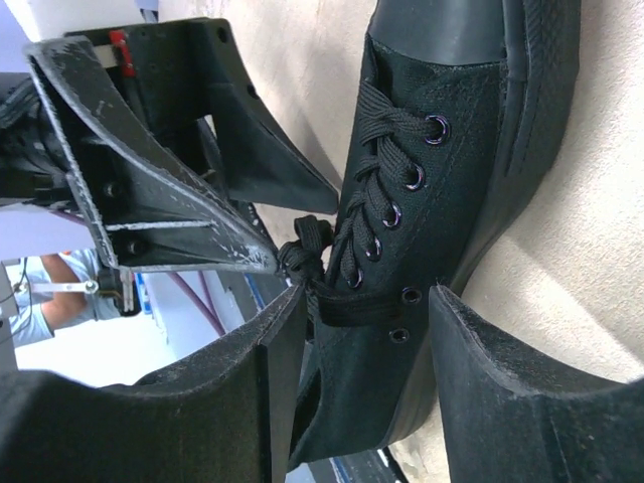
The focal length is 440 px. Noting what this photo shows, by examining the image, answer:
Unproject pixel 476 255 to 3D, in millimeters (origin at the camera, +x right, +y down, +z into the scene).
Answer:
(58, 5, 158)

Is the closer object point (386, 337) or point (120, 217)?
point (386, 337)

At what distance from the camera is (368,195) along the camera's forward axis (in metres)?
0.157

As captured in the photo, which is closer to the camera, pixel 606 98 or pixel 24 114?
pixel 606 98

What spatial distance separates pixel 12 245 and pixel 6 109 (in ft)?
2.777

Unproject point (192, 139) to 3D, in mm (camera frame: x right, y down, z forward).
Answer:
(-72, -58, 257)

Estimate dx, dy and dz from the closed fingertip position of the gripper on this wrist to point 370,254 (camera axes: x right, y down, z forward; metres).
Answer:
(0.003, -0.013, 0.011)

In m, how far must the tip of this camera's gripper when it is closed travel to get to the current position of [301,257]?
0.043

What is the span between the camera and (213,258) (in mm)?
209

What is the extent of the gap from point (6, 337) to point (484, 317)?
4.399 ft

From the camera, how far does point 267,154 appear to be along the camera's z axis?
0.247 meters

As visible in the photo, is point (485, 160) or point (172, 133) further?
point (172, 133)

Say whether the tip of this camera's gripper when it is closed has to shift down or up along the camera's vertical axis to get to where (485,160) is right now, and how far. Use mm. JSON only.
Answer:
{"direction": "up", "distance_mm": 43}

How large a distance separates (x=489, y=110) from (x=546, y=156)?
3.0 centimetres

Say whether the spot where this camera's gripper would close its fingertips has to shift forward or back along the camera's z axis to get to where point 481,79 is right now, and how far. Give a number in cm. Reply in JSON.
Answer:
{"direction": "back", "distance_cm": 2.7}

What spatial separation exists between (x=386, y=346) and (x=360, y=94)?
0.097 metres

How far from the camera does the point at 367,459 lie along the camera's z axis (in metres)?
0.282

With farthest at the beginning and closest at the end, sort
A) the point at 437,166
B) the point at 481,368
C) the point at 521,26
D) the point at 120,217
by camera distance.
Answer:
1. the point at 120,217
2. the point at 437,166
3. the point at 521,26
4. the point at 481,368

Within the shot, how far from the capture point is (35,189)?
0.999 feet

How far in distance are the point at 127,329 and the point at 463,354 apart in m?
2.417

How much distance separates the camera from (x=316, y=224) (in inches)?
7.56

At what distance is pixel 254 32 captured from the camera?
341mm

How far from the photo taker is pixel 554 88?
0.123 meters

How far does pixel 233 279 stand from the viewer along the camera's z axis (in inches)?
17.68

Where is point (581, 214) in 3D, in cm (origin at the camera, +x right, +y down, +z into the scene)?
(8.7, -0.9, 13.8)

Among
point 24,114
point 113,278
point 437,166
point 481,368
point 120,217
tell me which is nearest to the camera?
point 481,368

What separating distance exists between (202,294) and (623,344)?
0.495 m
